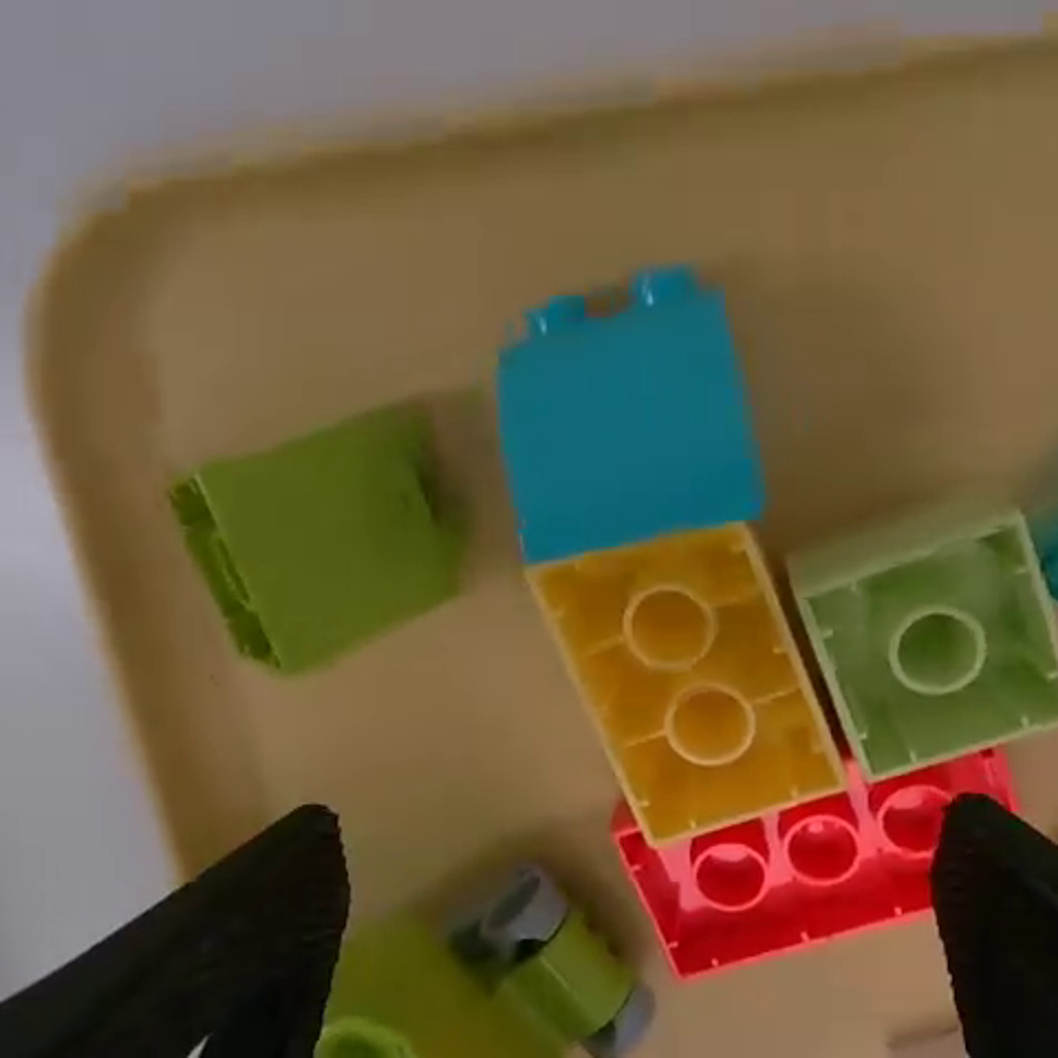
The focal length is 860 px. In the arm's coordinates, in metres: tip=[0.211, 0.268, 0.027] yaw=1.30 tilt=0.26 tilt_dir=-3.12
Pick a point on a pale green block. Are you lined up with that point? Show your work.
Pale green block: pixel (878, 611)
Where the gripper would land: (661, 706)
Offset right in the picture ≈ 0.032 m
Offset up in the picture ≈ 0.015 m
Picture right, in the arm's axes = (cos(yaw), sin(yaw)) = (cos(1.30), sin(1.30)) = (0.267, 0.964)
Picture up, in the arm's axes = (-sin(yaw), cos(yaw)) = (-0.964, 0.267)
Move = offset right × picture right + offset up × picture up = 0.032 × (0.267, 0.964) + 0.015 × (-0.964, 0.267) = (-0.006, 0.035) m
New position = tip + move = (0.211, 0.268) + (-0.006, 0.035) = (0.205, 0.303) m
Distance to move = √((-0.006)² + 0.035²) = 0.036 m
Lined up (within 0.02 m)? 0.036 ≥ 0.02, so no
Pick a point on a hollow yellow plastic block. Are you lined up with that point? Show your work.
Hollow yellow plastic block: pixel (662, 624)
Where the gripper would land: (661, 706)
Offset right in the picture ≈ 0.000 m
Offset up in the picture ≈ 0.012 m
Picture right, in the arm's axes = (cos(yaw), sin(yaw)) = (cos(1.30), sin(1.30)) = (0.267, 0.964)
Picture up, in the arm's axes = (-sin(yaw), cos(yaw)) = (-0.964, 0.267)
Move = offset right × picture right + offset up × picture up = 0.000 × (0.267, 0.964) + 0.012 × (-0.964, 0.267) = (-0.012, 0.003) m
New position = tip + move = (0.211, 0.268) + (-0.012, 0.003) = (0.199, 0.271) m
Distance to move = √((-0.012)² + 0.003²) = 0.012 m
Lined up (within 0.02 m)? 0.012 < 0.02, so yes
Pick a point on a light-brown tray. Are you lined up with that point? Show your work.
Light-brown tray: pixel (358, 197)
Where the gripper would land: (661, 706)
Offset right in the picture ≈ -0.051 m
Offset up in the picture ≈ 0.078 m
Picture right, in the arm's axes = (cos(yaw), sin(yaw)) = (cos(1.30), sin(1.30)) = (0.267, 0.964)
Picture up, in the arm's axes = (-sin(yaw), cos(yaw)) = (-0.964, 0.267)
Move = offset right × picture right + offset up × picture up = -0.051 × (0.267, 0.964) + 0.078 × (-0.964, 0.267) = (-0.089, -0.028) m
New position = tip + move = (0.211, 0.268) + (-0.089, -0.028) = (0.122, 0.240) m
Distance to move = √((-0.089)² + (-0.028)²) = 0.093 m
Lined up (within 0.02 m)? 0.093 ≥ 0.02, so no
